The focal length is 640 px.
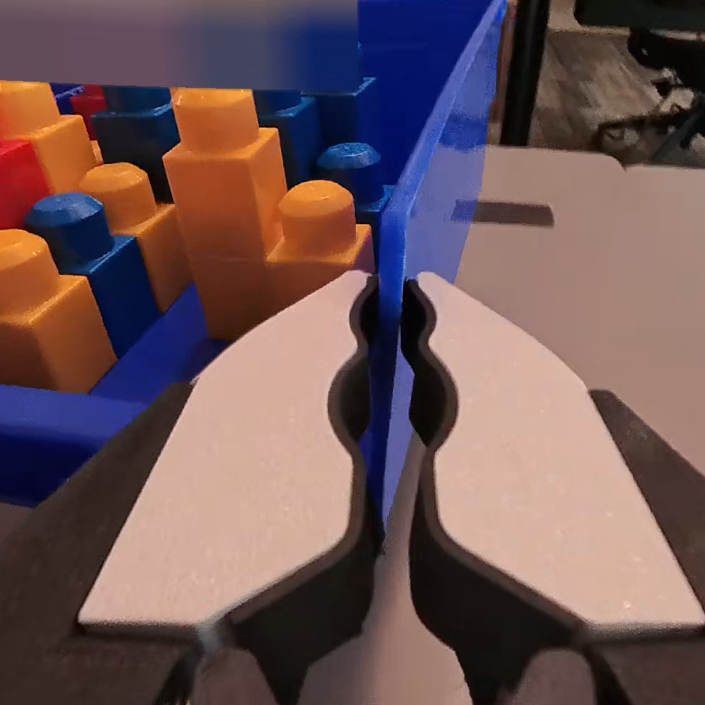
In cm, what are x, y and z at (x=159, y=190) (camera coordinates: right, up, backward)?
(-8.0, 6.9, -27.2)

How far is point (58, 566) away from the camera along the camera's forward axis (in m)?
0.07

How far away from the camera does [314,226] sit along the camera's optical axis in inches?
8.51

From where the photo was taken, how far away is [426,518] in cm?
7.5

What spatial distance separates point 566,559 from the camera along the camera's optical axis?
0.229 feet

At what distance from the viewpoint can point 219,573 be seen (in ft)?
0.23

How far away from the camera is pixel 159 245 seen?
10.19 inches

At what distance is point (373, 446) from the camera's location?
0.464 ft

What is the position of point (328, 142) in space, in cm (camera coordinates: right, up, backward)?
(-1.0, 9.8, -29.2)

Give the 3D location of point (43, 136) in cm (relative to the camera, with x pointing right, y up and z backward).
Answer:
(-11.3, 8.1, -24.0)

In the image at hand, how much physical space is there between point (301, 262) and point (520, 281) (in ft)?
0.96

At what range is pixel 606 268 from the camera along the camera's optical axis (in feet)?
1.63

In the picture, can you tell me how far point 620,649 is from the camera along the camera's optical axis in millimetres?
62
